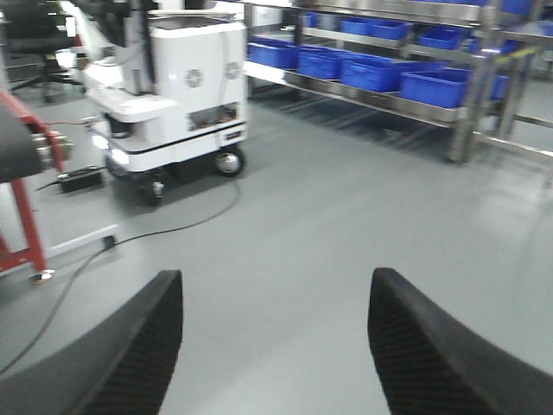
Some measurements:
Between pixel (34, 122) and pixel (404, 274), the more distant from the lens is pixel (404, 274).
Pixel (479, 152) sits 288 centimetres from the camera.
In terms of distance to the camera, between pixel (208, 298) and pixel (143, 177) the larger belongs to pixel (143, 177).
